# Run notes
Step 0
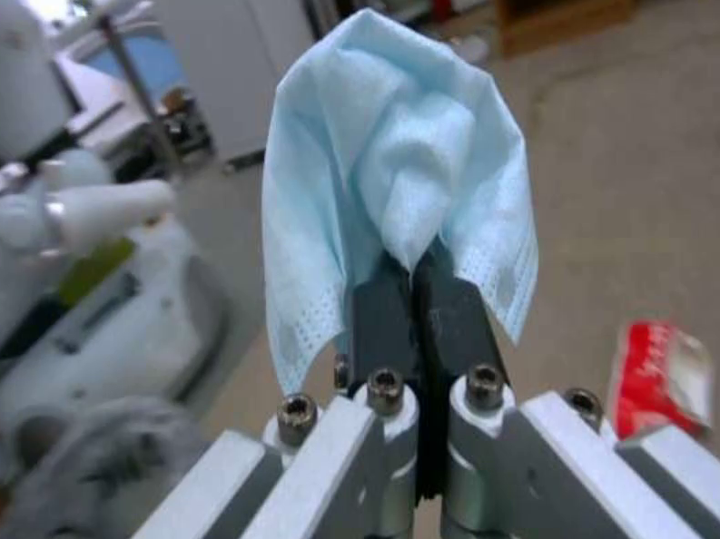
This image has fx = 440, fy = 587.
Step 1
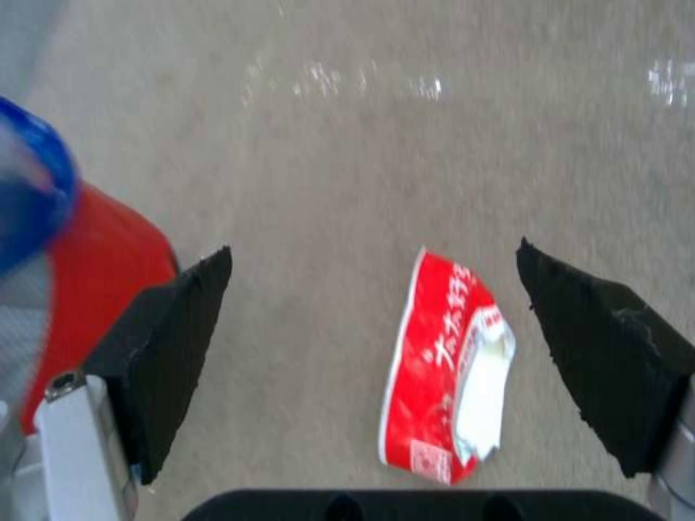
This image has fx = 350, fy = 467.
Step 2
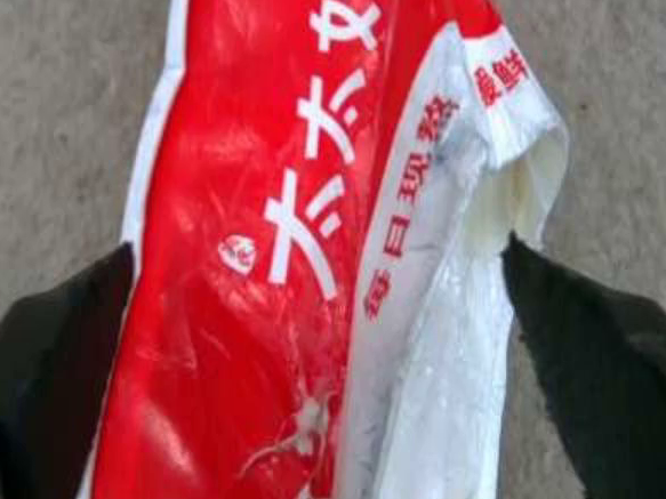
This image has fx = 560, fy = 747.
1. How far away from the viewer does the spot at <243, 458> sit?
12.6 centimeters
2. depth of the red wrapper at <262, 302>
13.0 centimeters
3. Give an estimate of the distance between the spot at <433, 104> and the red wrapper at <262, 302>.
5.0 centimeters
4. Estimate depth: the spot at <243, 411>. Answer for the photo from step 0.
97.9 centimeters
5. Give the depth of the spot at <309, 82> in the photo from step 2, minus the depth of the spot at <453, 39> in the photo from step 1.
-30.2 centimeters
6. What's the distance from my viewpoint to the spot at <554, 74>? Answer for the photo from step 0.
136.9 centimeters
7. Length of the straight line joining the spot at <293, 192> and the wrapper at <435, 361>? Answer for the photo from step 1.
23.9 centimeters
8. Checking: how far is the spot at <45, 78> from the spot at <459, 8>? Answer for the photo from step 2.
11.8 centimeters
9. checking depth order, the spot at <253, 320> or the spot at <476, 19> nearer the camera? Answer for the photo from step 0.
the spot at <253, 320>
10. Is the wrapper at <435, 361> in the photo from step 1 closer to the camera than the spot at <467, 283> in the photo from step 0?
no
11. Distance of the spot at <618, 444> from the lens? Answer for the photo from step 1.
8.1 centimeters
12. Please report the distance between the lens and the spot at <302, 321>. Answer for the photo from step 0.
12.3 centimeters
